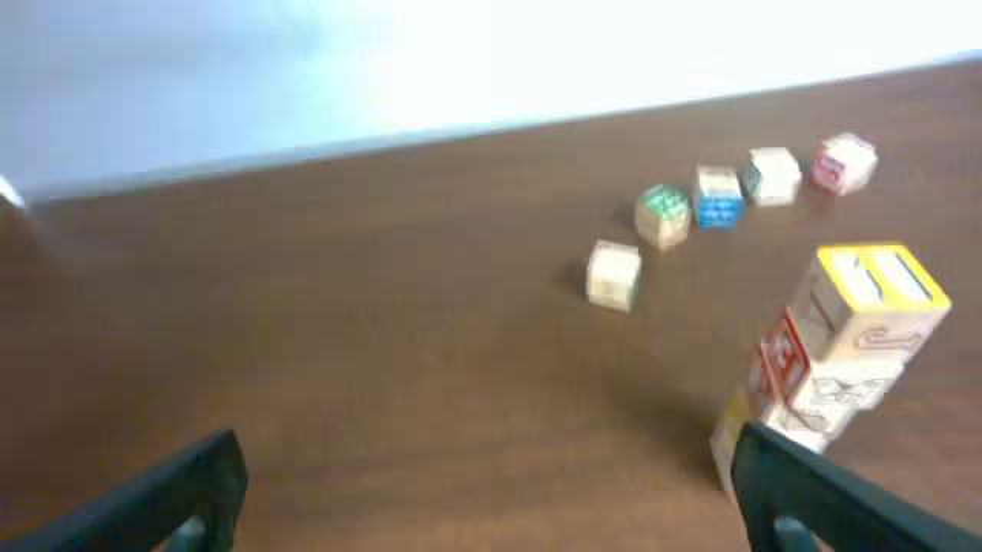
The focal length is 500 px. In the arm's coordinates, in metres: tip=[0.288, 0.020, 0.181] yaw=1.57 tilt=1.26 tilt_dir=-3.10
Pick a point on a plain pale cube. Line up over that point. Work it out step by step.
Plain pale cube: pixel (772, 177)
Going straight down, the gripper lands: below the picture
Gap right in the picture: about 0.213 m
Gap up in the picture: about 0.305 m
Picture right, in the arm's axes = (cos(yaw), sin(yaw)) = (cos(1.57), sin(1.57)) = (0.001, 1.000)
Picture up, in the arm's axes = (-sin(yaw), cos(yaw)) = (-1.000, 0.001)
Move = gap right * picture right + gap up * picture up = 0.213 * (0.001, 1.000) + 0.305 * (-1.000, 0.001) = (-0.305, 0.213) m
New position = tip + move = (0.288, 0.020) + (-0.305, 0.213) = (-0.017, 0.233) m
Length of the move = sqrt((-0.305)^2 + 0.213^2) = 0.372 m
Lined up before the move (within 0.02 m)? 0.372 >= 0.02, so no
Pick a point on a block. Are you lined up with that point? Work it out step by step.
Block: pixel (870, 304)
Going straight down, the gripper lands: below the picture
Gap right in the picture: about 0.118 m
Gap up in the picture: about 0.063 m
Picture right, in the arm's axes = (cos(yaw), sin(yaw)) = (cos(1.57), sin(1.57)) = (0.001, 1.000)
Picture up, in the arm's axes = (-sin(yaw), cos(yaw)) = (-1.000, 0.001)
Move = gap right * picture right + gap up * picture up = 0.118 * (0.001, 1.000) + 0.063 * (-1.000, 0.001) = (-0.063, 0.118) m
New position = tip + move = (0.288, 0.020) + (-0.063, 0.118) = (0.225, 0.138) m
Length of the move = sqrt((-0.063)^2 + 0.118^2) = 0.134 m
Lined up (within 0.02 m)? 0.134 >= 0.02, so no
